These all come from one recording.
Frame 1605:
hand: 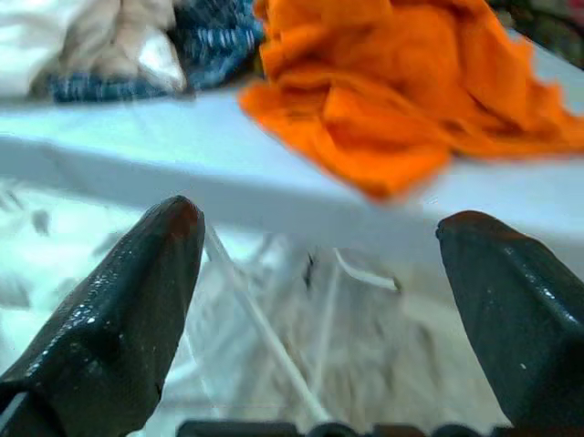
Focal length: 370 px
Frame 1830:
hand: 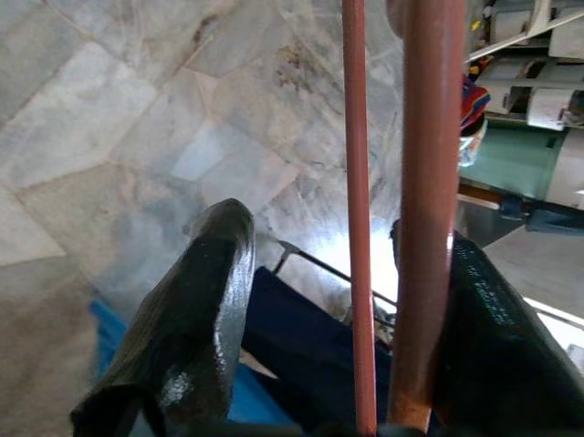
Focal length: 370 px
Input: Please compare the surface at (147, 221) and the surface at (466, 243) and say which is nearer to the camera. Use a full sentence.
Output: Comparing how far the surface at (147, 221) and the surface at (466, 243) are from the camera, the nearer is the surface at (466, 243).
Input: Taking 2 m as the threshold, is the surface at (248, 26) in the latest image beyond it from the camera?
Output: Nope.
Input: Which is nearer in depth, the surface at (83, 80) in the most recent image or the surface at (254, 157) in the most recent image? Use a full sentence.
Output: Between the surface at (83, 80) in the most recent image and the surface at (254, 157) in the most recent image, the lens is nearest to the surface at (83, 80) in the most recent image.
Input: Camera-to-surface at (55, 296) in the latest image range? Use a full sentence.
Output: The surface at (55, 296) in the latest image has a depth from the camera of 0.732 m.
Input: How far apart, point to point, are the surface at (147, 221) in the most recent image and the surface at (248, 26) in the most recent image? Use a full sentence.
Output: The straight-line distance between the surface at (147, 221) in the most recent image and the surface at (248, 26) in the most recent image is 0.513 m.
